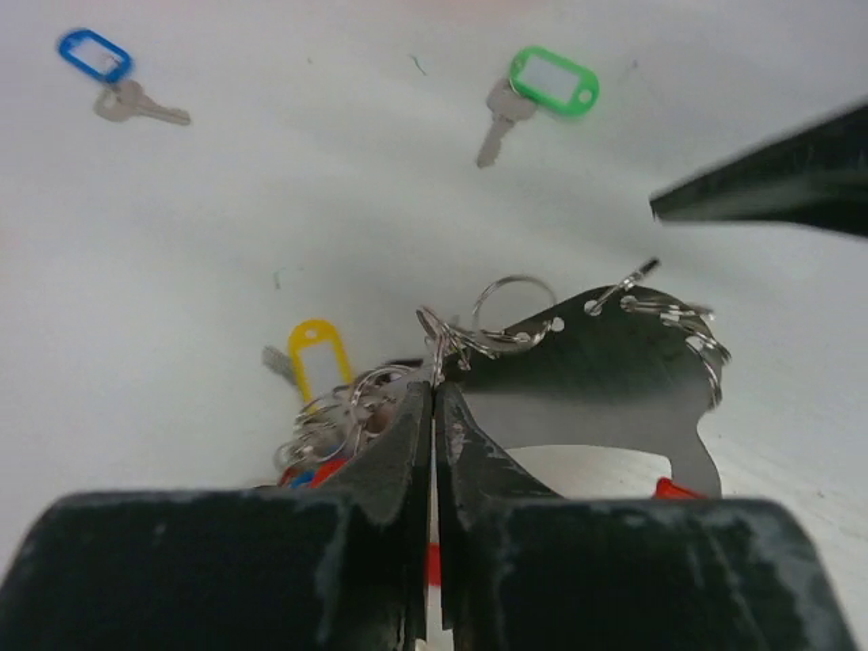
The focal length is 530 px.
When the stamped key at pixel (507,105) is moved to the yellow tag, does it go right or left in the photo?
left
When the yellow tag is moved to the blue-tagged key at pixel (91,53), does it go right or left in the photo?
left
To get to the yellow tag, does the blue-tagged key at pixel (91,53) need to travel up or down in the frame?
down
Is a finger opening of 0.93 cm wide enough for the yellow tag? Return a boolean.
false
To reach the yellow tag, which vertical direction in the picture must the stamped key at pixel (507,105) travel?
down
